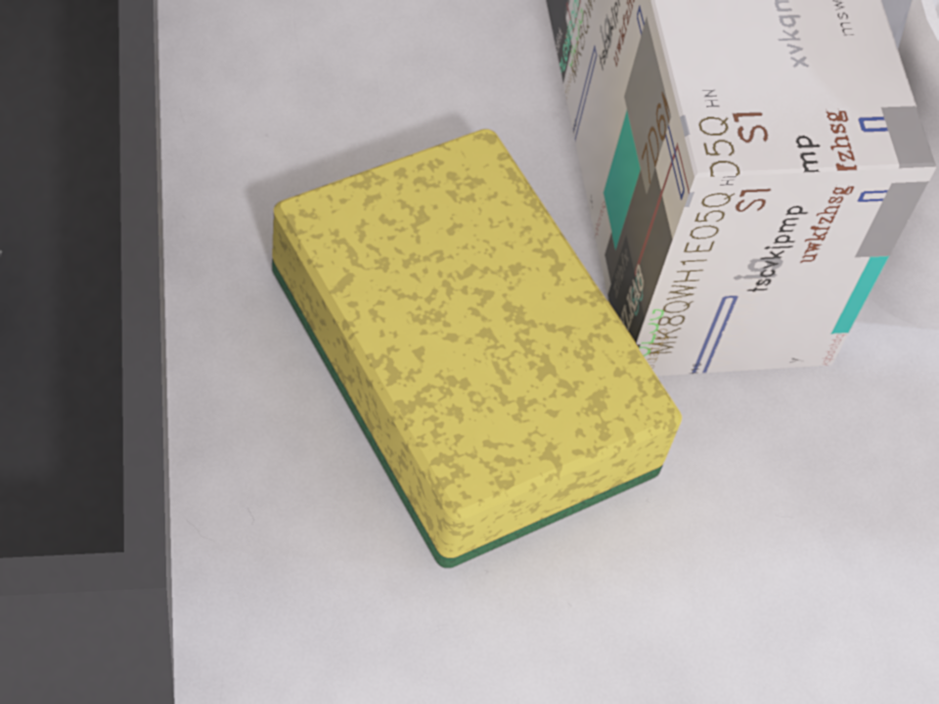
what length is the sponge near (470, 345)
Use inches. Answer in a sentence. The object referred to as the sponge near (470, 345) is roughly 4.5 inches long.
Could you tell me the width of the sponge near (470, 345) in inches? Answer in a sentence. To grasp the sponge near (470, 345), the gripper must open about 3.0 inches.
How far does the sponge near (470, 345) lie from the point of view of this shot in inches? Answer in a sentence. The depth of the sponge near (470, 345) is 19.6 inches.
